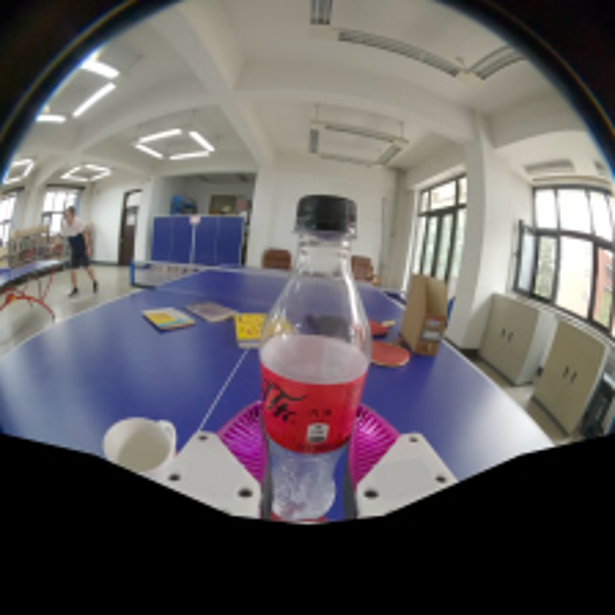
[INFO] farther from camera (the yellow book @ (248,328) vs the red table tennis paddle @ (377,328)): the red table tennis paddle
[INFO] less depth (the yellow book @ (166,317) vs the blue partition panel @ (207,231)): the yellow book
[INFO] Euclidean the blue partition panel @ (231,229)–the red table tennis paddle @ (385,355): 6096 mm
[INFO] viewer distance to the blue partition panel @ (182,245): 6033 mm
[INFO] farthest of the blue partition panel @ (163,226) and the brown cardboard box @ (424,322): the blue partition panel
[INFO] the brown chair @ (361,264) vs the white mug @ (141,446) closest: the white mug
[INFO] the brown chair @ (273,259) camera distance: 5879 mm
